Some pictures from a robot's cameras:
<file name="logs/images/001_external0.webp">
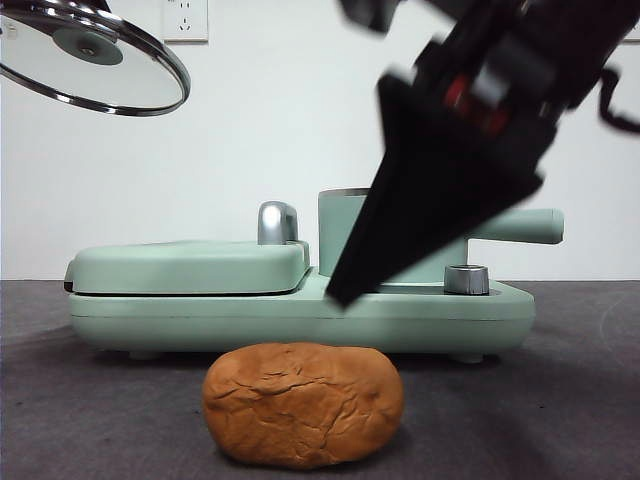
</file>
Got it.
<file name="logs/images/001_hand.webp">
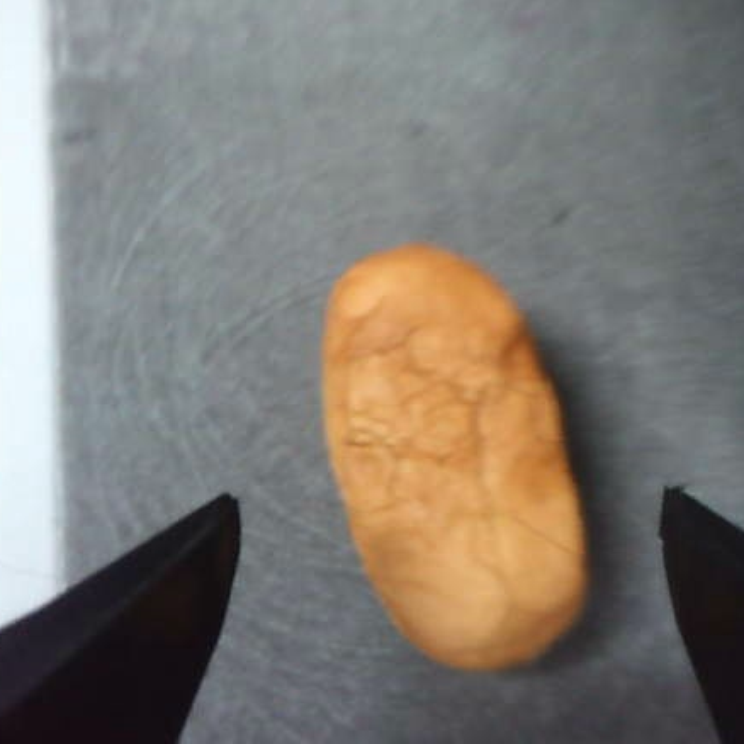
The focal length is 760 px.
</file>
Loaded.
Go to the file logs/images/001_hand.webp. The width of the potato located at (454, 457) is 5cm.
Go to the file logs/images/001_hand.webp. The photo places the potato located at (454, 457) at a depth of 15cm.
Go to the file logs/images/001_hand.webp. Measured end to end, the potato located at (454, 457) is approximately 9cm.
